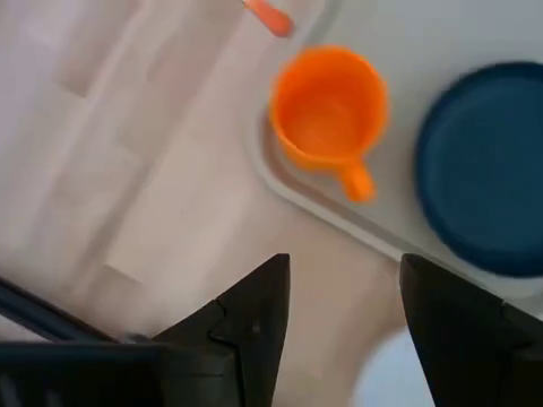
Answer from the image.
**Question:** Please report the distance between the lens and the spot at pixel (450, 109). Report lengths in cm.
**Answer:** 32.8 cm

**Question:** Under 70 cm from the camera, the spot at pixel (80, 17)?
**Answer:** yes

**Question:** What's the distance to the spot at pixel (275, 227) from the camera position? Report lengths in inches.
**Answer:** 14.1 in

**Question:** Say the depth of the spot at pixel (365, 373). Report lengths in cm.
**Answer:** 34.2 cm

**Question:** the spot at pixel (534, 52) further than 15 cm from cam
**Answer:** yes

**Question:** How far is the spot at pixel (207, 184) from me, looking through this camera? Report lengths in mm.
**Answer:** 366 mm

